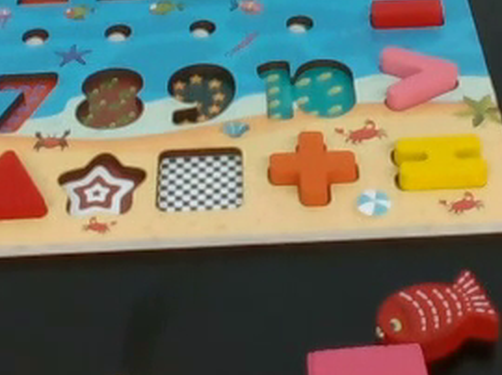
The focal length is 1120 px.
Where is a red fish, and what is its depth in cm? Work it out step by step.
Pixel: (437, 316)
Endpoints: (380, 338), (490, 301)
Apparent span = sqrt((490 - 380)^2 + (338 - 301)^2) = 116 px
Actual span: about 4.1 cm
Distance = focal length * actual span / apparent span = 1120 * 4.1 / 116 = 39.6 cm
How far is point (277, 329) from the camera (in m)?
0.406
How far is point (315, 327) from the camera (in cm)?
40.7
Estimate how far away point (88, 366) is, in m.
0.395
